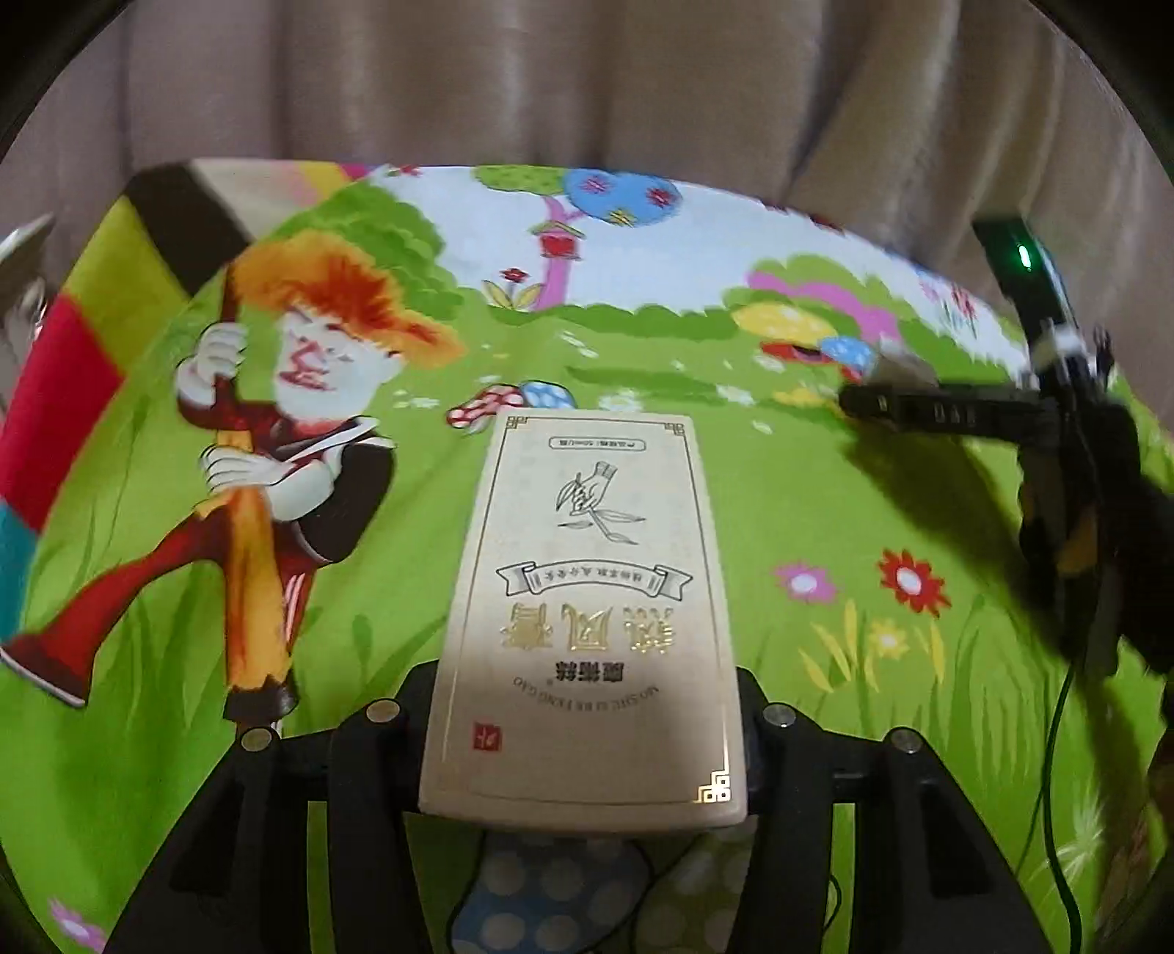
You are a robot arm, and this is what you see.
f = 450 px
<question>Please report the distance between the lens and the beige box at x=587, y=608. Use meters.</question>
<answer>0.078</answer>
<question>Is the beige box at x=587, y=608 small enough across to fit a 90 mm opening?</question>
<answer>yes</answer>
